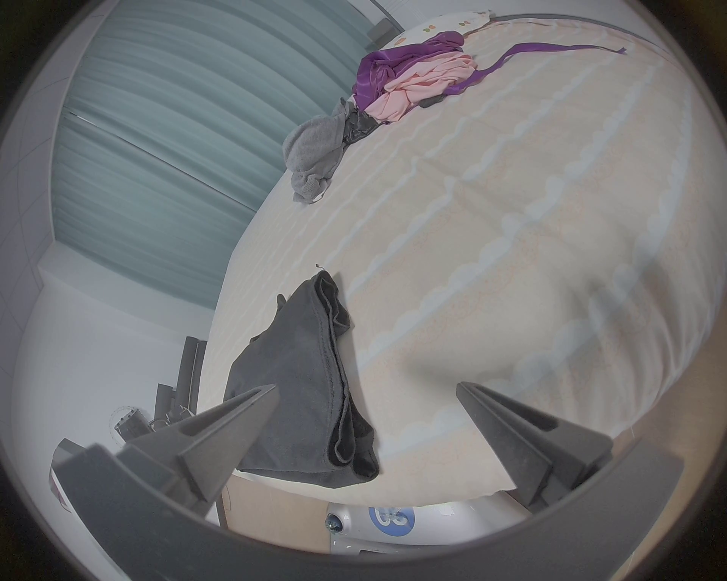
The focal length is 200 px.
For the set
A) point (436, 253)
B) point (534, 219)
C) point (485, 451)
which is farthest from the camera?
point (436, 253)

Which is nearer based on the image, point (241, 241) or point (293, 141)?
point (293, 141)

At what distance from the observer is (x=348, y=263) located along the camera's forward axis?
23.8cm

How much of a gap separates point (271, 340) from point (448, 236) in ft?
0.840

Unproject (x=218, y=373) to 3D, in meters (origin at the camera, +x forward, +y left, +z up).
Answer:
(0.540, 0.488, -0.278)

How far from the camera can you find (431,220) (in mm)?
172

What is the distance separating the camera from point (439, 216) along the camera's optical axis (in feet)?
0.549

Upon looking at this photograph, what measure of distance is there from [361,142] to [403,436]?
0.511 m

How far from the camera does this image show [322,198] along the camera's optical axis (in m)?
0.383

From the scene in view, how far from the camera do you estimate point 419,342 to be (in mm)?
141

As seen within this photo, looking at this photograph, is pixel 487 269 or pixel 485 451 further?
pixel 487 269

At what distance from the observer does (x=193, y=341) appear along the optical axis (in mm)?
1872

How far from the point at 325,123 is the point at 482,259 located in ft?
1.585

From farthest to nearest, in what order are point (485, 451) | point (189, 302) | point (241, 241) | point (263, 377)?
point (189, 302) → point (241, 241) → point (263, 377) → point (485, 451)

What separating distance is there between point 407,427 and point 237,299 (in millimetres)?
709

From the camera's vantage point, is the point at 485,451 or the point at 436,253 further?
the point at 436,253

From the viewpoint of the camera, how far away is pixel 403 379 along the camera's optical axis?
0.453 feet

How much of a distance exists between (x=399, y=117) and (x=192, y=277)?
251.8 centimetres

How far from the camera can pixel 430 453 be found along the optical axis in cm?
10.3

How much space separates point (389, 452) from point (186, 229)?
2215 millimetres

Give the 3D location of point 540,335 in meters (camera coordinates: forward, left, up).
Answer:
(0.087, -0.102, -0.025)

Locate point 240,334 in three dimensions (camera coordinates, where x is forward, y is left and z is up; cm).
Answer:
(46.6, 32.8, -11.5)

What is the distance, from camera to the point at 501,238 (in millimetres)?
121
